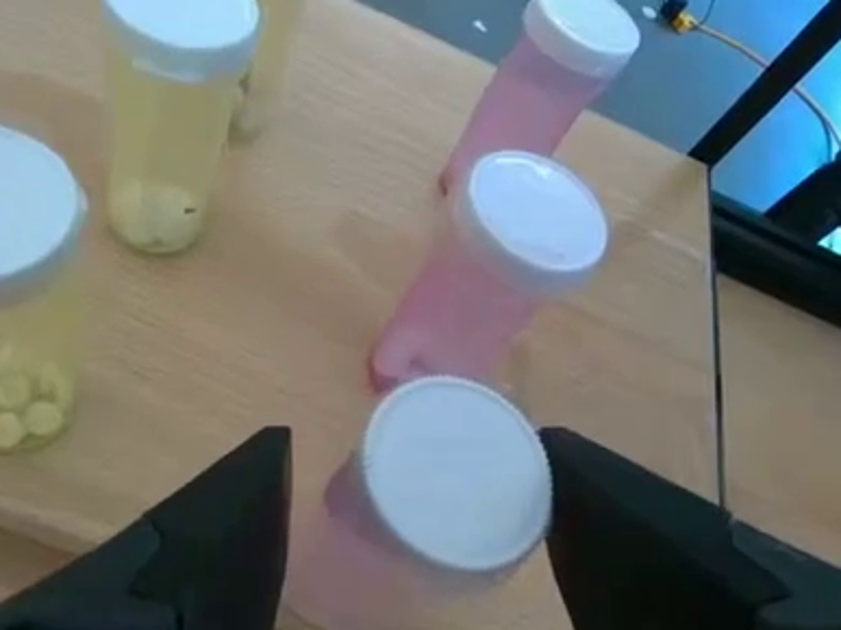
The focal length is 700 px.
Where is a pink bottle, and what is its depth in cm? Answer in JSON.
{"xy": [563, 64], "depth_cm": 16.5}
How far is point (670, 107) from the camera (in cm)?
210.1
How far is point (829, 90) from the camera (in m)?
2.428
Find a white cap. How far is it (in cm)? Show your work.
Position in the image: (177, 1)
Opposite edges: (105, 3), (257, 29)
Size in pixels = sqrt((257 - 105)^2 + (29 - 3)^2) = 154 px
Actual size ≈ 2.4 cm
Depth = focal length * actual size / size in pixels = 700 * 2.4 / 154 = 10.9 cm
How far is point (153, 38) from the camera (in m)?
0.112
